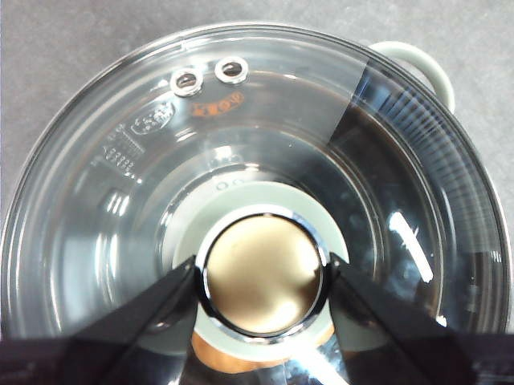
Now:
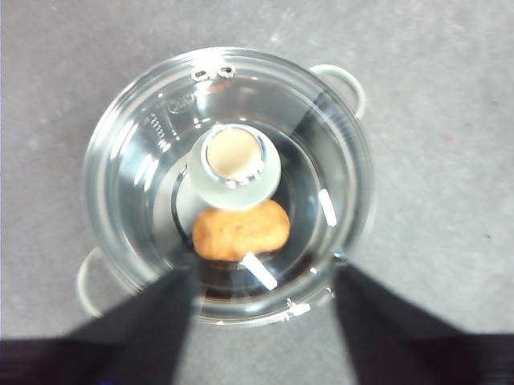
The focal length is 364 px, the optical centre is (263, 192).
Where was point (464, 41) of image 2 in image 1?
out of view
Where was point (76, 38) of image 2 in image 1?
out of view
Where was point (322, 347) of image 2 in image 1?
out of view
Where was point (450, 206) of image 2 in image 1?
out of view
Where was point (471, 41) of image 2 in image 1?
out of view
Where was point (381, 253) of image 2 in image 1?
hidden
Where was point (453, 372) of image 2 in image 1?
on the gripper
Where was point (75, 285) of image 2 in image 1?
hidden
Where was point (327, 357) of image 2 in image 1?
out of view
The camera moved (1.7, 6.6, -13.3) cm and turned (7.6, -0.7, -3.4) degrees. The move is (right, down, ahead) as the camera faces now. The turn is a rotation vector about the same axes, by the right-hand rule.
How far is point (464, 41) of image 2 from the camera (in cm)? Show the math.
Match in image 1: out of view, so can't triangulate
Estimated depth ≈ 52.8 cm
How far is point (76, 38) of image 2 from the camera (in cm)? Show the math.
Match in image 1: out of view, so can't triangulate
Estimated depth ≈ 48.9 cm
